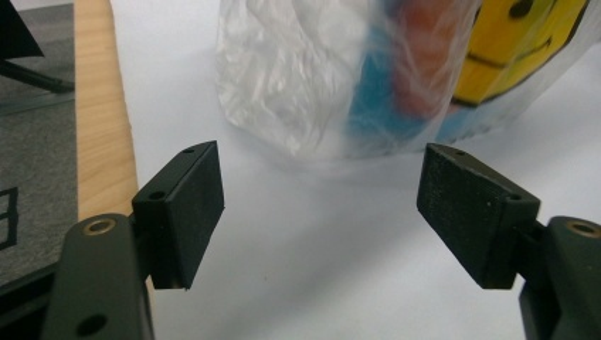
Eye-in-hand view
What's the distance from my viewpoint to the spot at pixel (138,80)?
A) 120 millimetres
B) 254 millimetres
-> B
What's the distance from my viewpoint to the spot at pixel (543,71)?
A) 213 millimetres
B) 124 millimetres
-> A
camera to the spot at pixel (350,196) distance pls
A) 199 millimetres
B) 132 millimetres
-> A
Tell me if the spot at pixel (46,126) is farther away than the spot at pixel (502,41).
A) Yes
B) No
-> A
